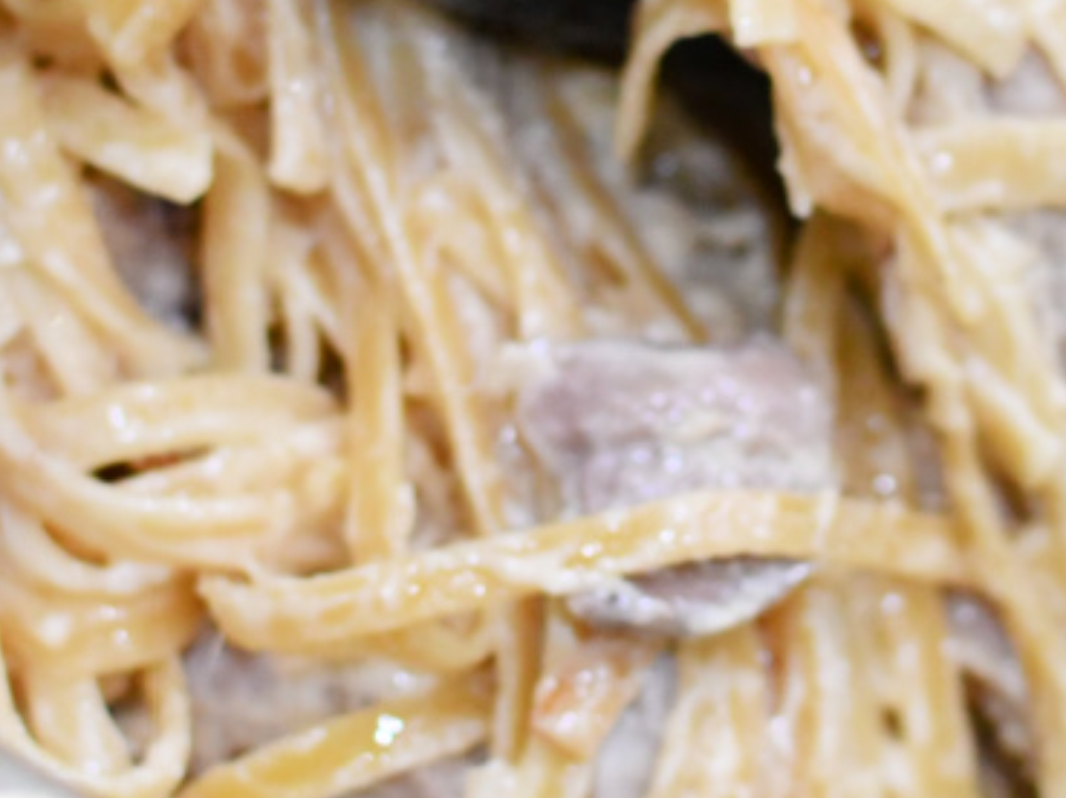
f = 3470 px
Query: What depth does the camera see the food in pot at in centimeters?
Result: 30.9 centimetres
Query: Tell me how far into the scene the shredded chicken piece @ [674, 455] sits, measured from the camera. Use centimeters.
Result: 28.6 centimetres
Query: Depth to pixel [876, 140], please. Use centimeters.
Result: 29.1 centimetres
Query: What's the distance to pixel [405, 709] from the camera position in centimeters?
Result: 29.0 centimetres
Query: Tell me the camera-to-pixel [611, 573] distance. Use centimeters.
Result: 28.1 centimetres
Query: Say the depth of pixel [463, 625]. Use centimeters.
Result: 28.8 centimetres
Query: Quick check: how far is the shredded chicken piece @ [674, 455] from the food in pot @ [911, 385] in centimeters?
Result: 3.1 centimetres
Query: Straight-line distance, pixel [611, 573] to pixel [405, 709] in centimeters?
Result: 2.3 centimetres
